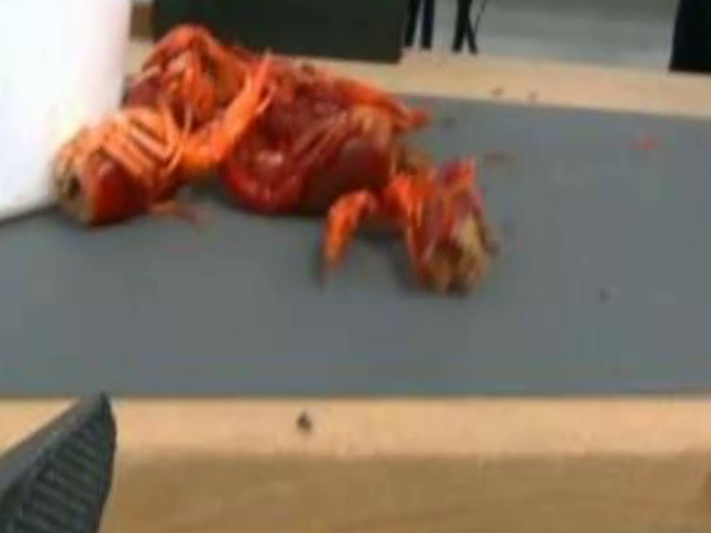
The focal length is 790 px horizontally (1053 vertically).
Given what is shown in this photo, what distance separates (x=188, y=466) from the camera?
0.629ft

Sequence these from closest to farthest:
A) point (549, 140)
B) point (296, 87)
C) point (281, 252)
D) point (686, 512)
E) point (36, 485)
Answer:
point (36, 485), point (686, 512), point (281, 252), point (296, 87), point (549, 140)

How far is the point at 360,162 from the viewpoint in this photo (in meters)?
0.323

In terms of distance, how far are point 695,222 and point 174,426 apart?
0.963ft

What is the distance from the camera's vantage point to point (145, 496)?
7.56 inches

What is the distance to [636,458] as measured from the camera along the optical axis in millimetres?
208

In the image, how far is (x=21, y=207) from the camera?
0.980 feet

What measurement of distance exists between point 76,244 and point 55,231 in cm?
1.3

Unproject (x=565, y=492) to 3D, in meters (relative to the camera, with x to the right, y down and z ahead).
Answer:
(0.057, 0.046, 0.208)

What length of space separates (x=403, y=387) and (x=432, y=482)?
0.092ft

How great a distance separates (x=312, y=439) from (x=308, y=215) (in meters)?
0.146

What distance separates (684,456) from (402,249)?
13.2cm

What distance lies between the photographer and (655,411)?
0.738ft

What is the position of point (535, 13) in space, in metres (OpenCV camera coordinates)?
(0.655, -0.686, 2.856)

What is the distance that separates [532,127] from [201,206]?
0.937ft

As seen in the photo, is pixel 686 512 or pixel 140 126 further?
pixel 140 126

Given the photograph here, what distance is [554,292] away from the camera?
0.291 metres

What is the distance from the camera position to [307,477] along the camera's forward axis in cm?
19.7

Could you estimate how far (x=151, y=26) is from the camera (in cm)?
72.8

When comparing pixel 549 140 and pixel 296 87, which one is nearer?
pixel 296 87

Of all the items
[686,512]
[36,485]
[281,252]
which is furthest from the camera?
[281,252]

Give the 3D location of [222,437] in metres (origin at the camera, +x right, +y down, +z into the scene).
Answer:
(-0.033, 0.032, 0.195)

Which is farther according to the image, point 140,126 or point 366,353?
point 140,126
